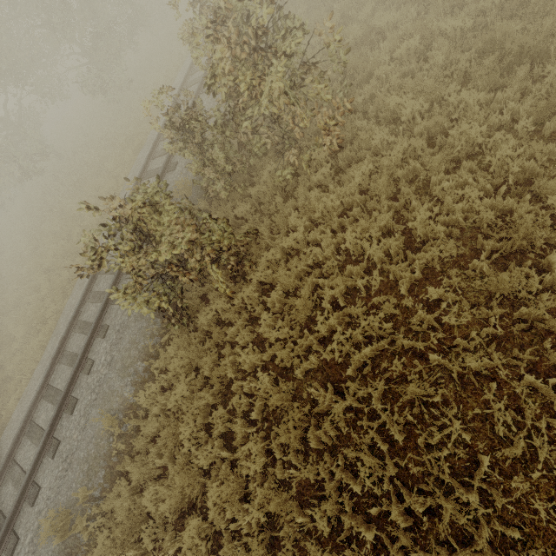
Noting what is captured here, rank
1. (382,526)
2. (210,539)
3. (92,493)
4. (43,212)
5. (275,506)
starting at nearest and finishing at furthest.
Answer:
(382,526)
(275,506)
(210,539)
(92,493)
(43,212)

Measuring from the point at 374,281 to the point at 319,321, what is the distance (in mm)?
1268

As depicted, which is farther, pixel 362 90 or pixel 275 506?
pixel 362 90

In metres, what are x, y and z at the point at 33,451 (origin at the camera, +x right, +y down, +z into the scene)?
(-6.79, 4.81, 7.72)

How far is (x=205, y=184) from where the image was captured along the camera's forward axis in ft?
26.5

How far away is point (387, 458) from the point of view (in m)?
4.24

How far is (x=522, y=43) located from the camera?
5.66 meters

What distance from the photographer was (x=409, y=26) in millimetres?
7551

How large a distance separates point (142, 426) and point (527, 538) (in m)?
7.23

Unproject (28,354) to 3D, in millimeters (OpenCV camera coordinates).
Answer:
(-9307, 2865, 10359)

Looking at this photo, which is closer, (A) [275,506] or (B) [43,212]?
(A) [275,506]

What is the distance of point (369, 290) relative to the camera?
18.2 ft

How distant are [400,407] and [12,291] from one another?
63.8 feet

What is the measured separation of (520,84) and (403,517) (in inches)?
309

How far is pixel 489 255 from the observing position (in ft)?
15.6

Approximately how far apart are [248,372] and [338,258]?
3162mm

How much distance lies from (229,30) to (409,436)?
8.49 meters

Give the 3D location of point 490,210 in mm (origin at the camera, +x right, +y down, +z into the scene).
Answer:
(3447, -1093, 4512)

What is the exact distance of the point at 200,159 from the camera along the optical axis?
7648mm

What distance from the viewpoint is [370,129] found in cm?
708

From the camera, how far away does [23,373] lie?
34.7 ft

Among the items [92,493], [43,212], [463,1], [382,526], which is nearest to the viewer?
[382,526]

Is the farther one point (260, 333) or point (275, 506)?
point (260, 333)
